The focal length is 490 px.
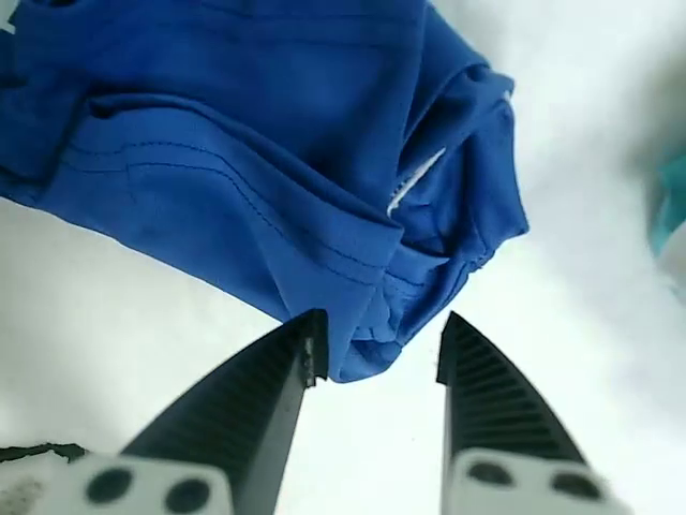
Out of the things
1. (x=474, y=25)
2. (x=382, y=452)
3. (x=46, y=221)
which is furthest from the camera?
(x=382, y=452)

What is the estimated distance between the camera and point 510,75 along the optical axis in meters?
0.14

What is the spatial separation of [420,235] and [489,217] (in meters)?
0.02

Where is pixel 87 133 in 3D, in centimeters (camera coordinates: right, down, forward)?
(-8.0, -3.8, 15.7)

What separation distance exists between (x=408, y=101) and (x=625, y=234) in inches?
3.48

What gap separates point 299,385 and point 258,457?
0.03m

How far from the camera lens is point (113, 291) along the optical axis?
7.72 inches

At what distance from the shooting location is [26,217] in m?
0.18

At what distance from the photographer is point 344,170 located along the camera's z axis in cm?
14.8

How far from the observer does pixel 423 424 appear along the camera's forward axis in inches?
8.51

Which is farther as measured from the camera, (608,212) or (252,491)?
(608,212)

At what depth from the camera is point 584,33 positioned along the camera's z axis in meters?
0.14

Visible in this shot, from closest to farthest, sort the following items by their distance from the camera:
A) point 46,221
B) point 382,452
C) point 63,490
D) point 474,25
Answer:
point 63,490
point 474,25
point 46,221
point 382,452

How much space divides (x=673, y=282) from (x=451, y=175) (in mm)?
68

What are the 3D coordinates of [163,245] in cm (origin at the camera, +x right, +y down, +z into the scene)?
(-6.2, -0.2, 17.3)

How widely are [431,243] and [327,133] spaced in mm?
51

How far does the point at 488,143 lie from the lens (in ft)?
0.47

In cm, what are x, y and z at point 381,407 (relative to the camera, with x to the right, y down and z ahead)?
(1.9, 6.8, 21.3)

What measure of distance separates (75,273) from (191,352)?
0.183 ft

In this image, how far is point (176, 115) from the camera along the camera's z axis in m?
0.15

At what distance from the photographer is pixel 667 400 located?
195mm

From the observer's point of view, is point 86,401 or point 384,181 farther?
point 86,401

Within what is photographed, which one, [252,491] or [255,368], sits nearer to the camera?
[252,491]
